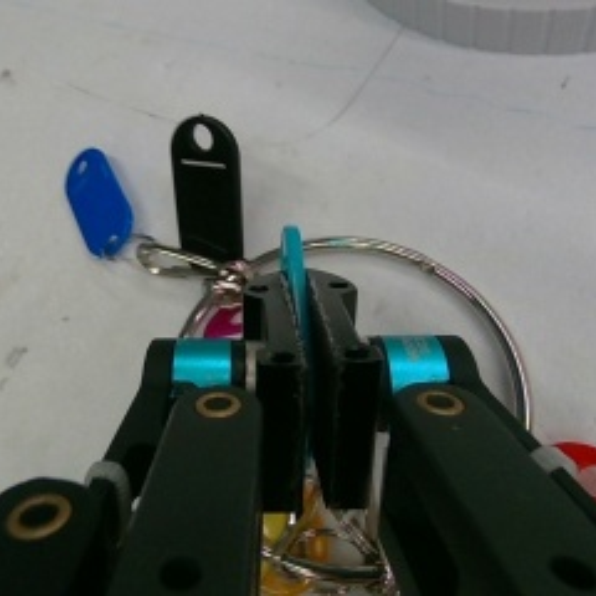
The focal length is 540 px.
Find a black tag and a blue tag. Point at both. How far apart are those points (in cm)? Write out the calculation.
Black tag: pixel (207, 180), depth ≈ 14.5 cm
Blue tag: pixel (98, 202), depth ≈ 18.4 cm
Gap in the image plane ≈ 4.0 cm
Depth gap = 18.4 − 14.5 = 3.9 cm
Distance = √(gap in the image plane² + depth gap²) = √(4.0² + 3.9²) = 5.6 cm
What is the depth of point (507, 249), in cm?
13.8
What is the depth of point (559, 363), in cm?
12.3
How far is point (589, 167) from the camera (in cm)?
13.9
